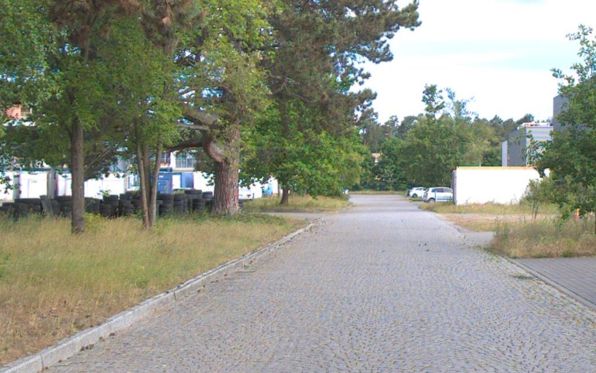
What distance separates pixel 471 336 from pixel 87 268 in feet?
18.9

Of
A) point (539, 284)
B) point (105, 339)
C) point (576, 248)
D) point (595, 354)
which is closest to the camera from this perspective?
point (595, 354)

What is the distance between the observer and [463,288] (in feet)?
48.5

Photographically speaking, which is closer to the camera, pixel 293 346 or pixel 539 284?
pixel 293 346

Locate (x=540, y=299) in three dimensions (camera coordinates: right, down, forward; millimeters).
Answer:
(3565, 1590, 13472)

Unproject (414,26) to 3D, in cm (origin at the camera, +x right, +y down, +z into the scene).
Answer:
(457, -600, 3633)

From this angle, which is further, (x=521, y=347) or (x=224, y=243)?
(x=224, y=243)

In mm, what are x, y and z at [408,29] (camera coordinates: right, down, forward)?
(4303, -5813, 35996)

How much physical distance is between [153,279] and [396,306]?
3842 mm

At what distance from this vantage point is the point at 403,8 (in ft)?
121

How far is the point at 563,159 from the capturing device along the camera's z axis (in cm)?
2307

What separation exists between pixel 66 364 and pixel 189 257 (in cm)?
873

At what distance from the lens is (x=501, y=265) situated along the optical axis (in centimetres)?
2009

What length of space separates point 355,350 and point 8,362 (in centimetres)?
311

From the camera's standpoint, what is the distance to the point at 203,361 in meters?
8.65

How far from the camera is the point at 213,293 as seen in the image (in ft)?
49.2

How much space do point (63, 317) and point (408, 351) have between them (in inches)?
148

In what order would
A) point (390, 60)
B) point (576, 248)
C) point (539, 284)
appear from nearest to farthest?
point (539, 284) < point (576, 248) < point (390, 60)

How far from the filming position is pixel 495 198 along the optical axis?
6030cm

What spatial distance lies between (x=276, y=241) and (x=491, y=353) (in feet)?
60.4

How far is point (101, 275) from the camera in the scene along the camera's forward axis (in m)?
12.9

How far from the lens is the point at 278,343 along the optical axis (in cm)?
932
